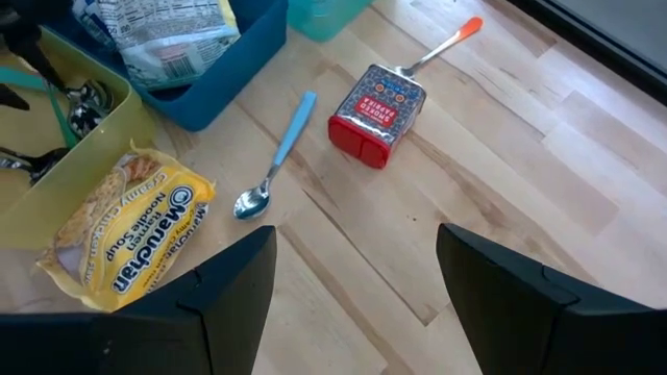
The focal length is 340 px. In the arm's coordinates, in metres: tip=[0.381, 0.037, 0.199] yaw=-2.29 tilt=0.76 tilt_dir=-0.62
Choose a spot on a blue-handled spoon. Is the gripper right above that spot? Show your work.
Blue-handled spoon: pixel (251, 204)
Where the gripper would land: (365, 295)
Gap right in the image: about -0.105 m
Gap up in the image: about 0.080 m
Image right, in the arm's axes = (cos(yaw), sin(yaw)) = (cos(-2.29), sin(-2.29)) = (-0.659, -0.752)
Image up, in the arm's axes = (-sin(yaw), cos(yaw)) = (0.752, -0.659)
Move = gap right * image right + gap up * image up = -0.105 * (-0.659, -0.752) + 0.080 * (0.752, -0.659) = (0.129, 0.026) m
Target = tip + move = (0.381, 0.037) + (0.129, 0.026) = (0.510, 0.063) m
Distance to move = sqrt(0.129^2 + 0.026^2) = 0.132 m
Lined up (within 0.02 m)? 0.132 >= 0.02, so no
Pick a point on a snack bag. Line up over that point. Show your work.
Snack bag: pixel (121, 239)
Where the gripper would land: (365, 295)
Gap right in the image: about -0.201 m
Gap up in the image: about 0.040 m
Image right, in the arm's axes = (cos(yaw), sin(yaw)) = (cos(-2.29), sin(-2.29)) = (-0.659, -0.752)
Image up, in the arm's axes = (-sin(yaw), cos(yaw)) = (0.752, -0.659)
Move = gap right * image right + gap up * image up = -0.201 * (-0.659, -0.752) + 0.040 * (0.752, -0.659) = (0.163, 0.125) m
Target = tip + move = (0.381, 0.037) + (0.163, 0.125) = (0.544, 0.162) m
Distance to move = sqrt(0.163^2 + 0.125^2) = 0.205 m
Already lined up (within 0.02 m)? 0.205 >= 0.02, so no
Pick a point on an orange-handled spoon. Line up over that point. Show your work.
Orange-handled spoon: pixel (471, 27)
Where the gripper would land: (365, 295)
Gap right in the image: about 0.140 m
Gap up in the image: about 0.312 m
Image right, in the arm's axes = (cos(yaw), sin(yaw)) = (cos(-2.29), sin(-2.29)) = (-0.659, -0.752)
Image up, in the arm's axes = (-sin(yaw), cos(yaw)) = (0.752, -0.659)
Move = gap right * image right + gap up * image up = 0.140 * (-0.659, -0.752) + 0.312 * (0.752, -0.659) = (0.142, -0.311) m
Target = tip + move = (0.381, 0.037) + (0.142, -0.311) = (0.523, -0.274) m
Distance to move = sqrt(0.142^2 + (-0.311)^2) = 0.342 m
Already lined up (within 0.02 m)? 0.342 >= 0.02, so no
